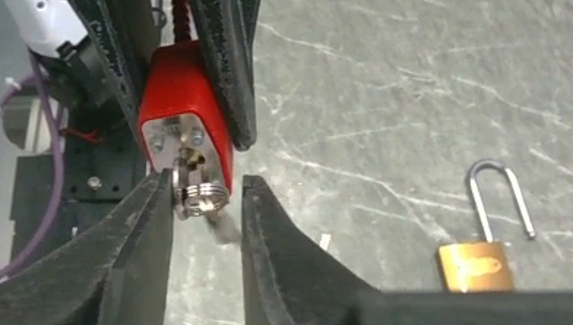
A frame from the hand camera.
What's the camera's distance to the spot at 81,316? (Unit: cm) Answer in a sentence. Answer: The camera sees the spot at 81,316 at a depth of 6.8 centimetres.
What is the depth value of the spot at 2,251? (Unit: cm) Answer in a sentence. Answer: From the viewpoint of this photo, the spot at 2,251 is 56.5 centimetres away.
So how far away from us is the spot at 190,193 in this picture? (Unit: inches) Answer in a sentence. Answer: Measured from the camera, the spot at 190,193 is 6.2 inches away.
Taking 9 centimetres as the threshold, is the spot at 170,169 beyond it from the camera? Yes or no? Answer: yes
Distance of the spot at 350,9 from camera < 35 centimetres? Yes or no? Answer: no
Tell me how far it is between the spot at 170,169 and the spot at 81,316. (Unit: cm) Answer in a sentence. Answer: The distance separating the spot at 170,169 and the spot at 81,316 is roughly 8.1 centimetres.
